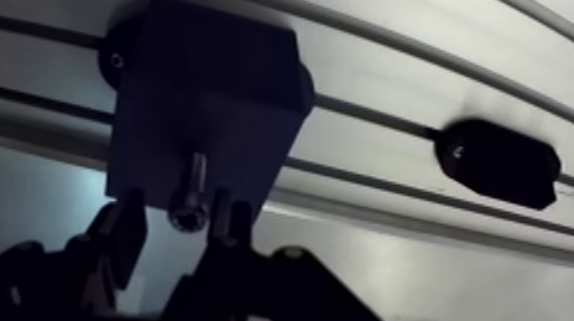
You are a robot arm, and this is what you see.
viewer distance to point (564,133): 0.29 m
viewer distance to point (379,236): 0.34 m
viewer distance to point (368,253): 0.35 m
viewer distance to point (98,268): 0.12 m
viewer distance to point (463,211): 0.34 m
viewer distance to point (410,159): 0.30 m
